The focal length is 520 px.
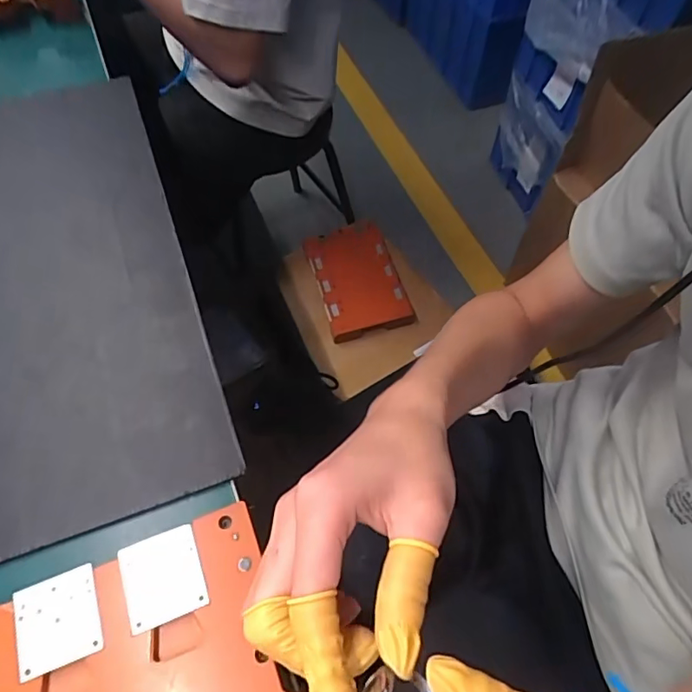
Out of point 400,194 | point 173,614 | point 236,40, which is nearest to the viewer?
point 173,614

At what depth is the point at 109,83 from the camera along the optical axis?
1.884ft

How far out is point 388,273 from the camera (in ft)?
3.581

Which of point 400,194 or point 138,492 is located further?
point 400,194

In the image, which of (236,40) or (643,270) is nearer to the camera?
(643,270)

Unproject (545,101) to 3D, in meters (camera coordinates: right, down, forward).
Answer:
(0.493, -0.607, 1.287)

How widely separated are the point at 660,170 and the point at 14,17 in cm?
72.7

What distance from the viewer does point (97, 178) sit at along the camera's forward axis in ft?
1.661

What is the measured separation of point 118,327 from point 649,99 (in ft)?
3.117

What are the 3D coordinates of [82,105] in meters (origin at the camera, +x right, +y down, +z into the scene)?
(-0.280, -0.256, 0.552)

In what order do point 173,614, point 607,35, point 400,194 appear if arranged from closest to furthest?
point 173,614, point 607,35, point 400,194

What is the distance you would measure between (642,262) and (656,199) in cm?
4.3

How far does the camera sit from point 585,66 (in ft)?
3.360

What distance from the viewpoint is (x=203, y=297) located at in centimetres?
118.7

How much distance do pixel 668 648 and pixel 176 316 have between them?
47.1cm

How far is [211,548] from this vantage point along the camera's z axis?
314 mm

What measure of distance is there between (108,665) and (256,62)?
2.279ft

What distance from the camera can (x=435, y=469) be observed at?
0.238 m

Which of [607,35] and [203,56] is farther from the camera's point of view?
[607,35]

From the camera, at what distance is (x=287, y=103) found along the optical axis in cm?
81.7

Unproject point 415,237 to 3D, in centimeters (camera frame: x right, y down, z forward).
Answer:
(16.1, -25.2, 120.1)

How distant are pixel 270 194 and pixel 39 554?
123.4 cm

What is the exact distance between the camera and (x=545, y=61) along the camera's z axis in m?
1.240
